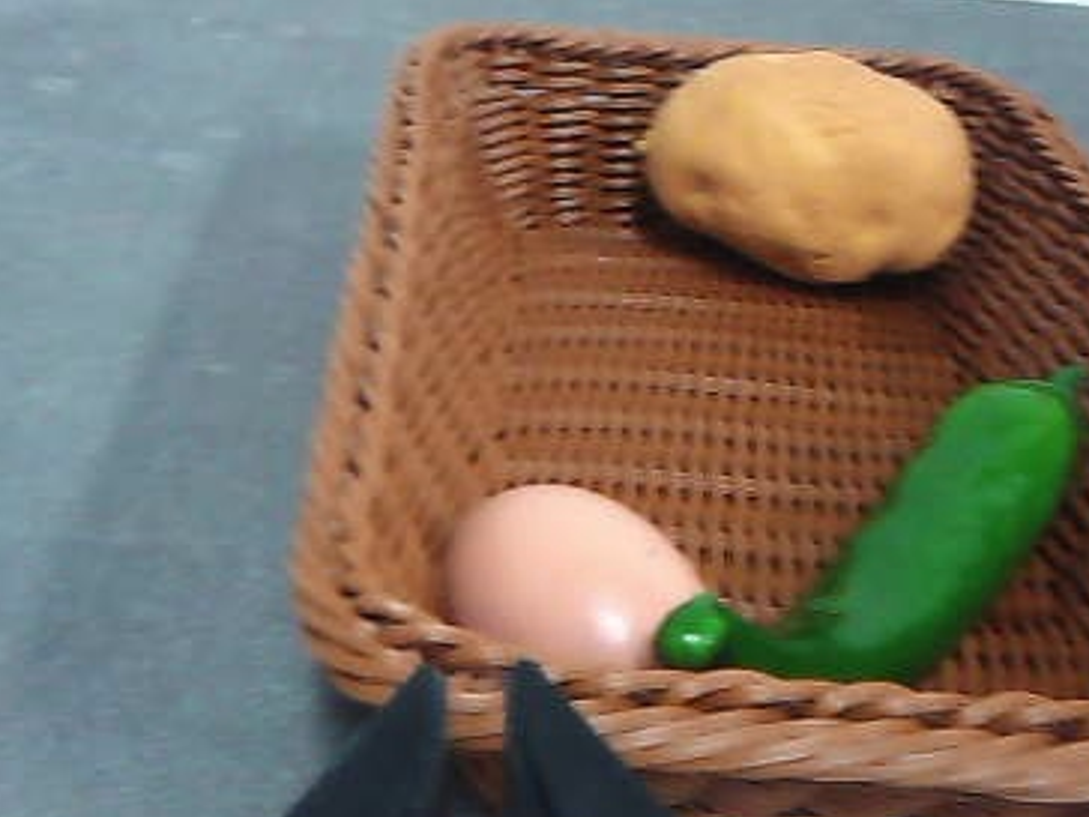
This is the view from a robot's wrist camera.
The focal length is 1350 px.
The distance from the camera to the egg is 9.6 in.
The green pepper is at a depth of 10.8 in.
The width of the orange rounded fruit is 2.5 in.
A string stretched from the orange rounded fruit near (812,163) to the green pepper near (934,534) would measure 5.3 in.
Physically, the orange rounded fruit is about 3.6 in in length.
